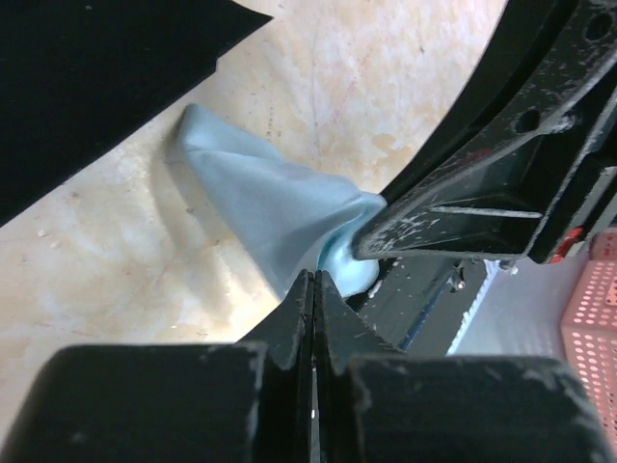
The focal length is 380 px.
Moving straight along its axis, the tool tip reaches the level of the light-blue cloth at 296,216 after 2.2 cm.
The lateral shift required before the jaws line up with the light-blue cloth at 296,216 is 0.8 cm left.
